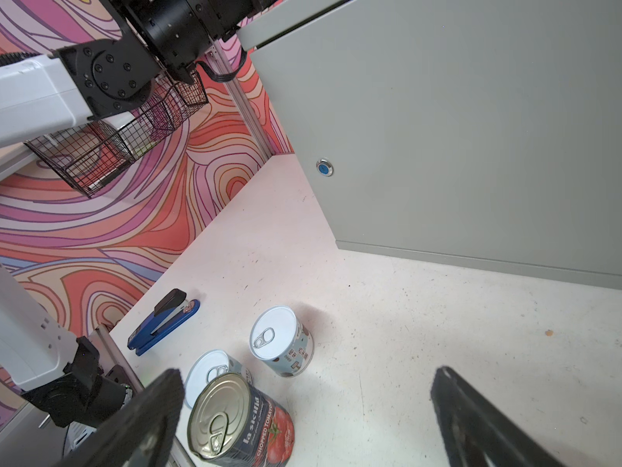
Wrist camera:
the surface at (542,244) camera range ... 29.9 centimetres
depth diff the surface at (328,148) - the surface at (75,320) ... -29.2 centimetres
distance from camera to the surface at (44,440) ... 48.0 centimetres
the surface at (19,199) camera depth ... 54.6 centimetres
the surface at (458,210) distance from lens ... 32.0 centimetres
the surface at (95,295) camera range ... 66.7 centimetres
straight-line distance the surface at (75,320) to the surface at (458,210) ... 86.1 centimetres
